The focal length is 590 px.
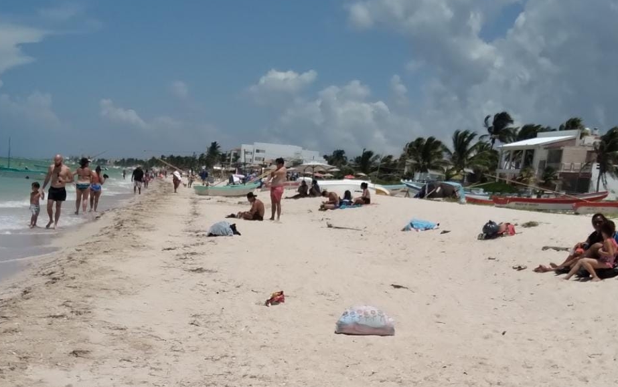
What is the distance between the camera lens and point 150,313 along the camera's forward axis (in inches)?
230

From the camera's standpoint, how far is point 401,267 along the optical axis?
986 centimetres

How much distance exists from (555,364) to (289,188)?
3056 cm

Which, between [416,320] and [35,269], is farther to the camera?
[35,269]

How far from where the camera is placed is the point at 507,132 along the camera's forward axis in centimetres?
6223

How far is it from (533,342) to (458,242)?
6.14 meters

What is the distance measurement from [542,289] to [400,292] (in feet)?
5.91

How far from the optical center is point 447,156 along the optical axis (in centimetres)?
5159

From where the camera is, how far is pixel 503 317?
663 centimetres

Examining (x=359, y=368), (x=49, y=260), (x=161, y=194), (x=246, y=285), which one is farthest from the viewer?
(x=161, y=194)

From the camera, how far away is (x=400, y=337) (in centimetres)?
561

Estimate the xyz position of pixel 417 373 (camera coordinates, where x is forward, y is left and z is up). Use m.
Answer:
(4.68, -0.86, -1.43)

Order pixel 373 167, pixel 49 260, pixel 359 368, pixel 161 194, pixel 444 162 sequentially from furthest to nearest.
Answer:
1. pixel 373 167
2. pixel 444 162
3. pixel 161 194
4. pixel 49 260
5. pixel 359 368

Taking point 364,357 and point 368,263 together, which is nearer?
point 364,357

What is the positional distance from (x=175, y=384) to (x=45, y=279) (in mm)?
4151

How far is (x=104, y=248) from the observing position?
9.97 m

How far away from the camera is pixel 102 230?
43.7 feet

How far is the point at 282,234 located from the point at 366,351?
7.71m

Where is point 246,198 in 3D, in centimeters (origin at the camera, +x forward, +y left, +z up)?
(3176, 337, -29)

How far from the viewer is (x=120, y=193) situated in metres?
39.9

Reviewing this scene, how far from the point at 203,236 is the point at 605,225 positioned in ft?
24.7

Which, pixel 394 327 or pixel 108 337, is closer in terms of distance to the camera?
pixel 108 337

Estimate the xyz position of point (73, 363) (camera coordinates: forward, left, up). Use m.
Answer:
(4.18, 1.67, -1.21)
